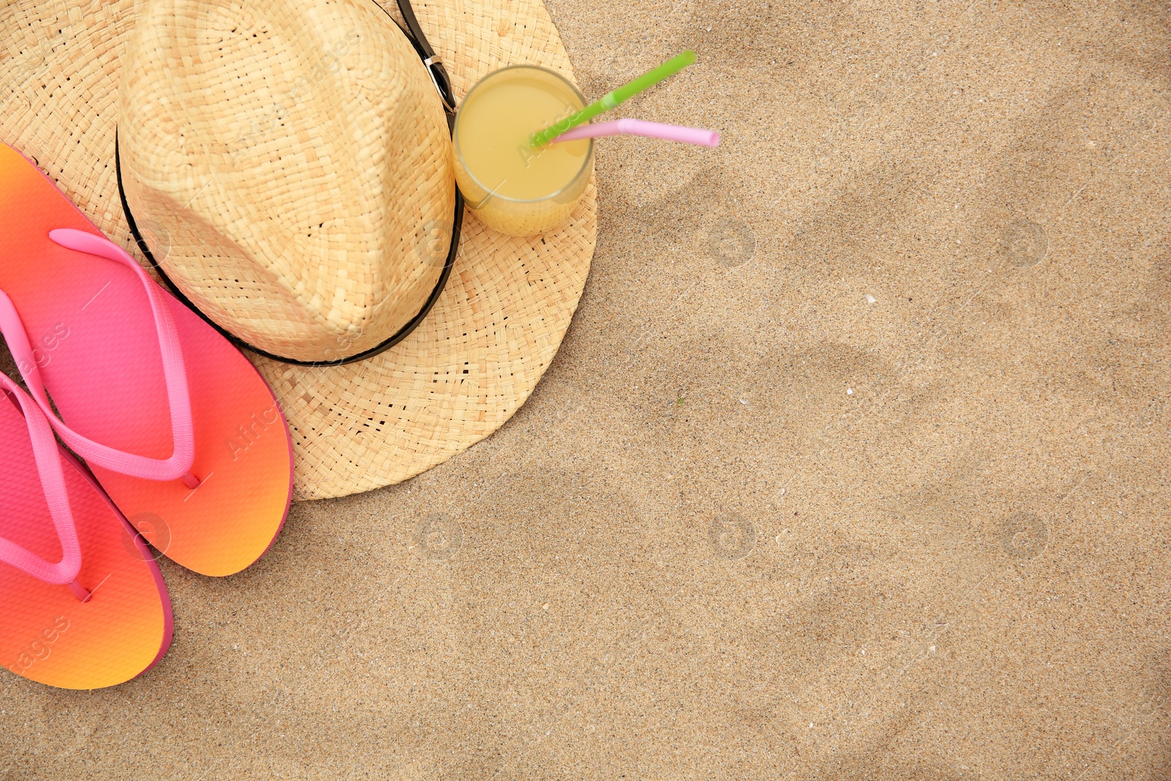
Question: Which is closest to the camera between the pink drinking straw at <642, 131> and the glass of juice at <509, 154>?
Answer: The pink drinking straw

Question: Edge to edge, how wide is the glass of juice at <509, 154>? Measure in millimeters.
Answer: About 82mm

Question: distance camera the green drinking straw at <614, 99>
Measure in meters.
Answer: About 0.410m

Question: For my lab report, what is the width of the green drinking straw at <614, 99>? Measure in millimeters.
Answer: About 7mm

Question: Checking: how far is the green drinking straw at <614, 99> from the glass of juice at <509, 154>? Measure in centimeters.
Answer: About 9.6cm

